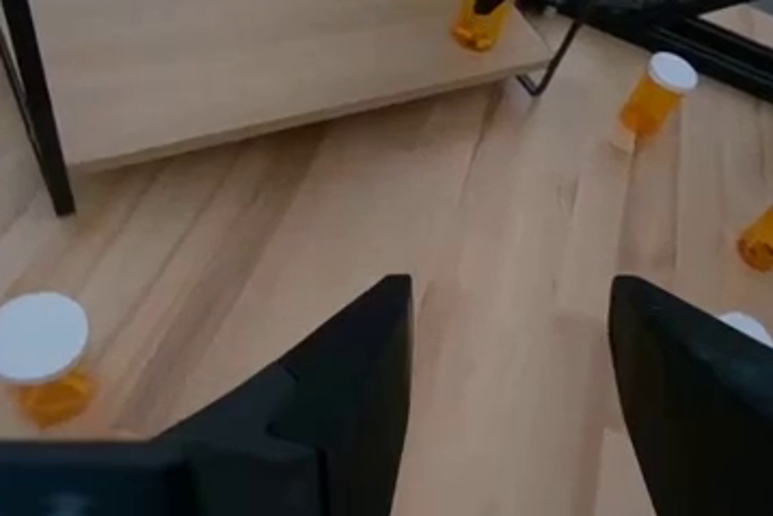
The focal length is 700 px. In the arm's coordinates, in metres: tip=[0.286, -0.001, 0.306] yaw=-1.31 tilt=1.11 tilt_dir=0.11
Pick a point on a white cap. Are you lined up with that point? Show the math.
White cap: pixel (33, 340)
Spot straight below the gripper: below the image
Gap right in the image: about -0.144 m
Gap up in the image: about 0.108 m
Image right, in the arm's axes = (cos(yaw), sin(yaw)) = (cos(-1.31), sin(-1.31)) = (0.258, -0.966)
Image up, in the arm's axes = (-sin(yaw), cos(yaw)) = (0.966, 0.258)
Move = gap right * image right + gap up * image up = -0.144 * (0.258, -0.966) + 0.108 * (0.966, 0.258) = (0.067, 0.167) m
Goal = tip + move = (0.286, -0.001) + (0.067, 0.167) = (0.353, 0.166) m
Distance to move = sqrt(0.067^2 + 0.167^2) = 0.180 m
Lined up (within 0.02 m)? 0.180 >= 0.02, so no
